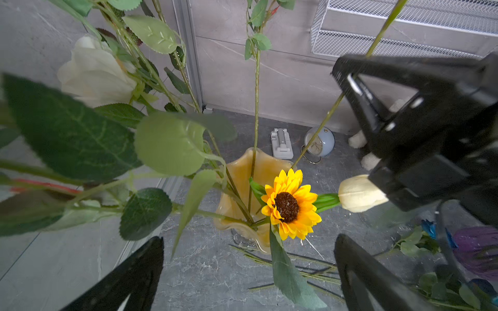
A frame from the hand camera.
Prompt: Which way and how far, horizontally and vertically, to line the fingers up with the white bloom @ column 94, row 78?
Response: Lining the jaws up with the white bloom @ column 94, row 78 requires a translation of 5.5 in to the left and 2.8 in up.

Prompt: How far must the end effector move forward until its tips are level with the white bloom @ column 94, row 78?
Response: The along-axis distance from the fingertips to the white bloom @ column 94, row 78 works out to 4.1 in.

